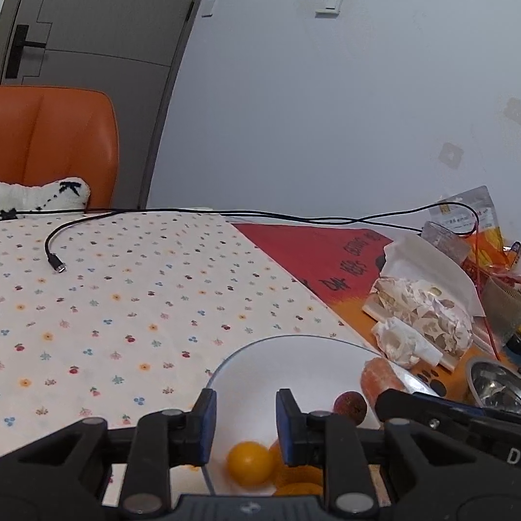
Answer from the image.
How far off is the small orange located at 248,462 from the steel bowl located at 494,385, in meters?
0.291 meters
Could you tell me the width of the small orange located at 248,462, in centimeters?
2.5 centimeters
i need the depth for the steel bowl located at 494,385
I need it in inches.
12.3 inches
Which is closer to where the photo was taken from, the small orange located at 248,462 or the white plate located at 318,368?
The small orange
